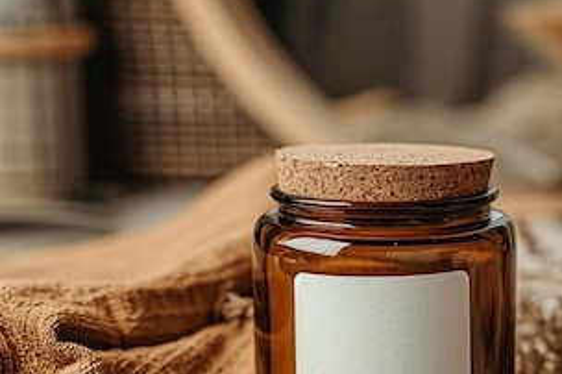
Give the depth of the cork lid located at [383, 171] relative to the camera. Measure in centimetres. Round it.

65 centimetres.

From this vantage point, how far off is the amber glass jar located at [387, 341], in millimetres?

652 millimetres.

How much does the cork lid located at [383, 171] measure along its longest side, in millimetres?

63 millimetres.

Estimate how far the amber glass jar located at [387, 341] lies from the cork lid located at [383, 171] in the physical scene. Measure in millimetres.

50 millimetres.

